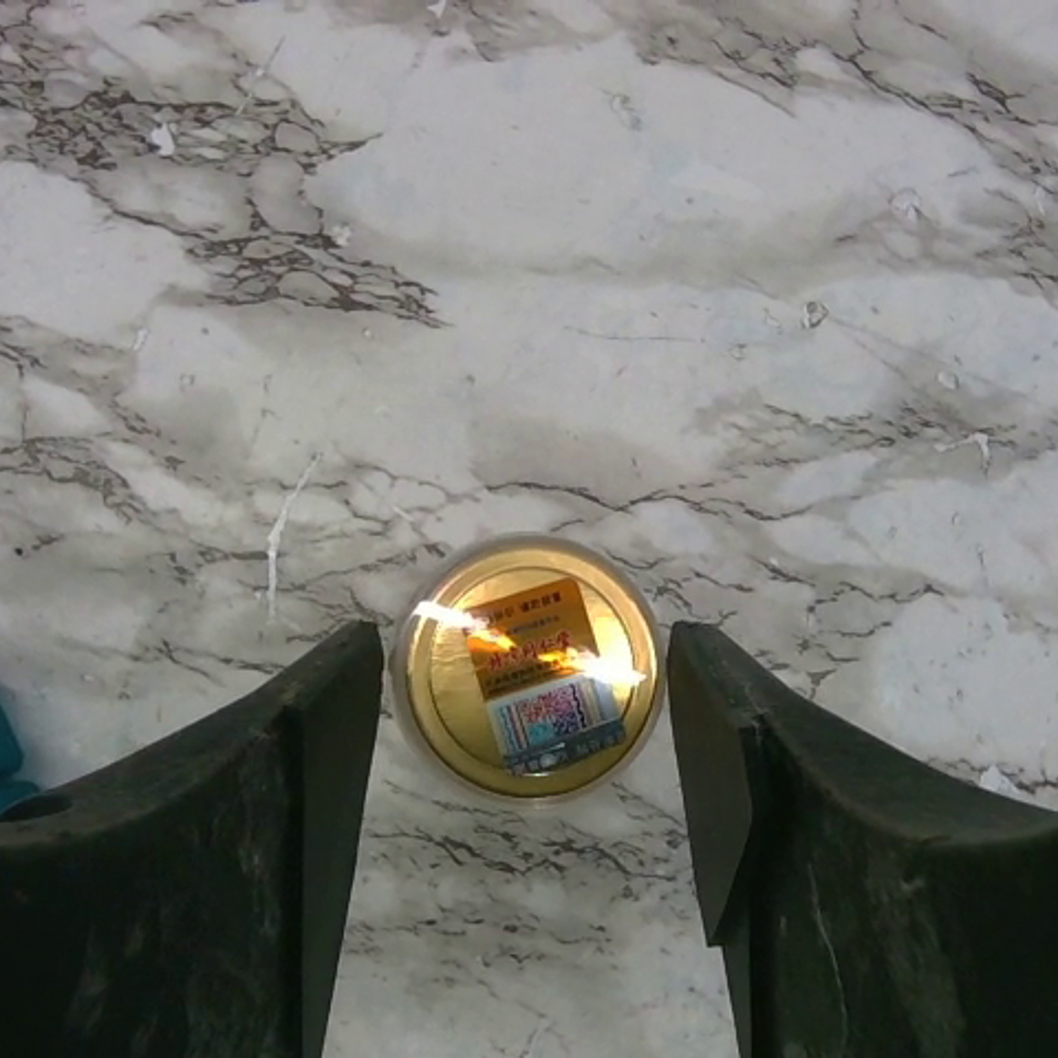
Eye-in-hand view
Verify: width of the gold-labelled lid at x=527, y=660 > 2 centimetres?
Yes.
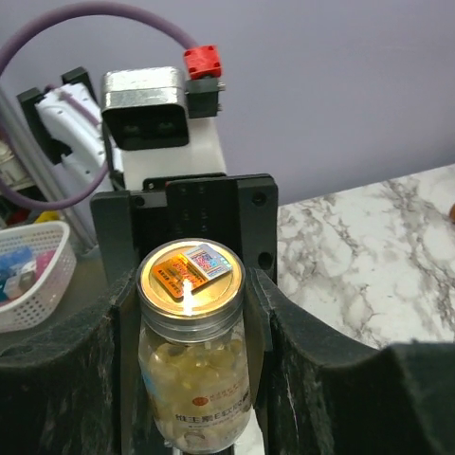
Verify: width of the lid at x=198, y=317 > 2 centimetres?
Yes.
